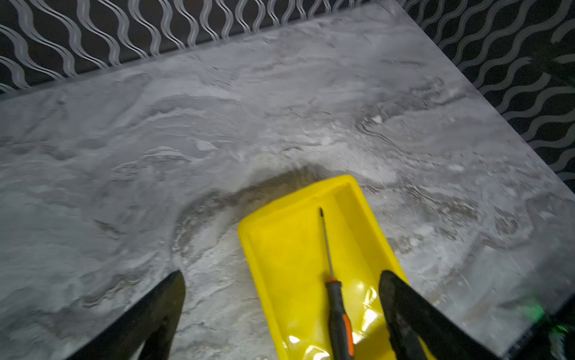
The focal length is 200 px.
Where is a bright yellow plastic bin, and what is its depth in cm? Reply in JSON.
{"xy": [280, 231], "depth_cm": 32.5}
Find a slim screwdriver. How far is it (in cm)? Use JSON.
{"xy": [338, 324], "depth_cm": 26.6}
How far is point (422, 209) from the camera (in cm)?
36.7
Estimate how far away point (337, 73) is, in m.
0.46
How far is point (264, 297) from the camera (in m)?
0.23
